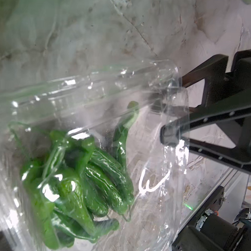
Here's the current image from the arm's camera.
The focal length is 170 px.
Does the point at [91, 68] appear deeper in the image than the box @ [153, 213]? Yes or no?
No.
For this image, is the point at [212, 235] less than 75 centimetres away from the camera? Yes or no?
Yes.
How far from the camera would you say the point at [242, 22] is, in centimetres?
31.5 centimetres.
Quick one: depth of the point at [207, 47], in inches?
10.5 inches.
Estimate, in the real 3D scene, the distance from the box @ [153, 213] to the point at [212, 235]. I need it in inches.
7.3 inches.
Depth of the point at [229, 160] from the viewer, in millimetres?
148 millimetres.
